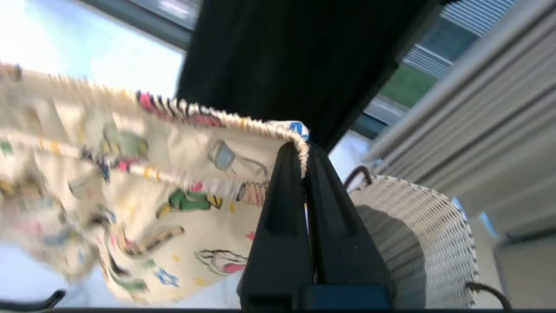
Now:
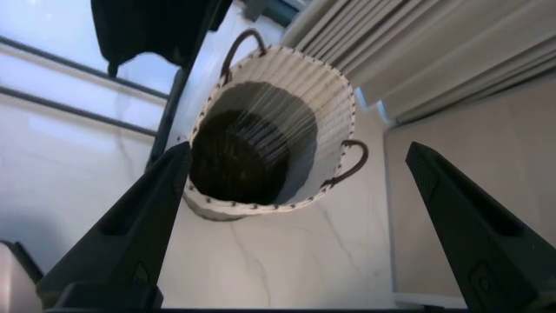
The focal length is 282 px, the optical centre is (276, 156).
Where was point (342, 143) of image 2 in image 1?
[466, 286]
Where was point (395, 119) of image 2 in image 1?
[506, 233]
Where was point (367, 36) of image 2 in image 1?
[465, 150]
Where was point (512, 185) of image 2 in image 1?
out of view
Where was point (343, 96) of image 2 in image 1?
[454, 223]
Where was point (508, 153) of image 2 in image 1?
out of view
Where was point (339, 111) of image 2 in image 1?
[451, 240]
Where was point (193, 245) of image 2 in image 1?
out of view
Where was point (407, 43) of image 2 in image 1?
[515, 156]
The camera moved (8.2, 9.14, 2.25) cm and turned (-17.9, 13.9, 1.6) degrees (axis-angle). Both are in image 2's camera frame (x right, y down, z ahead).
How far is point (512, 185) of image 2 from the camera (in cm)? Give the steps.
Same point in image 1: out of view, so can't triangulate
Depth ≈ 103.4 cm
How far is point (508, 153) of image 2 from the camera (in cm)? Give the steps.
Same point in image 1: out of view, so can't triangulate
Depth ≈ 107.6 cm
